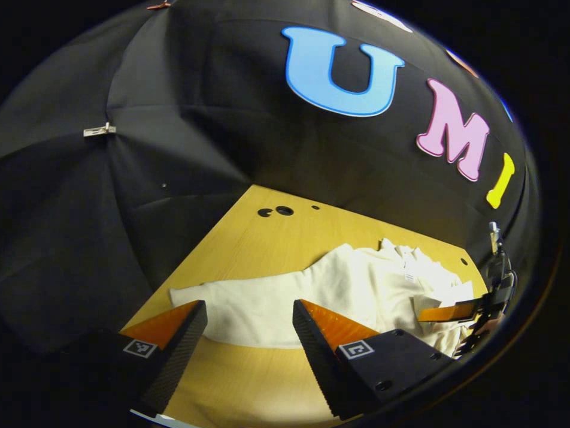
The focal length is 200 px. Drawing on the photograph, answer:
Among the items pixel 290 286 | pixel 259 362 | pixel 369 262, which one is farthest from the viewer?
pixel 369 262

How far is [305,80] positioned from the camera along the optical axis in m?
0.371

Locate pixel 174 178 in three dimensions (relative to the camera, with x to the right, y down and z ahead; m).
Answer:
(-0.329, -0.127, 0.502)

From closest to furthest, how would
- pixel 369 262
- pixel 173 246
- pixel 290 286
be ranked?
pixel 290 286
pixel 369 262
pixel 173 246

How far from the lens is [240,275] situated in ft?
1.063

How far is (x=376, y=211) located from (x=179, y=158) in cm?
67.7

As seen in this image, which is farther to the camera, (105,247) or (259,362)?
(105,247)

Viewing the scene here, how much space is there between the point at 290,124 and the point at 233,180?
0.284 meters

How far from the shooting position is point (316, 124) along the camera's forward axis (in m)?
0.466

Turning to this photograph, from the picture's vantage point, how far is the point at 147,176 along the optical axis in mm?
441

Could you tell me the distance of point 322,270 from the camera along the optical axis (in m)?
0.365

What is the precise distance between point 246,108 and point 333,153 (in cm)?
28.1

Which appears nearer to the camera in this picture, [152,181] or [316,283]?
[316,283]

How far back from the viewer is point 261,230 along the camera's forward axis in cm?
46.2

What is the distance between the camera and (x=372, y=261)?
40.2 cm

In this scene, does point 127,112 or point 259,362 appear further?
point 127,112

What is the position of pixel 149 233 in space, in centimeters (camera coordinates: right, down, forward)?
(-40.2, 6.5, 46.7)

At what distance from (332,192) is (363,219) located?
0.162 m

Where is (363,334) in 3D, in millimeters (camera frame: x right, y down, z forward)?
(54, 83, 91)

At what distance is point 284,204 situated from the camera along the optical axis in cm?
60.8

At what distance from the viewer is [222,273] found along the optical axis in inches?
12.46

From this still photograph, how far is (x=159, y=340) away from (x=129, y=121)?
1.956ft

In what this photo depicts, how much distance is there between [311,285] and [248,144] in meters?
0.463
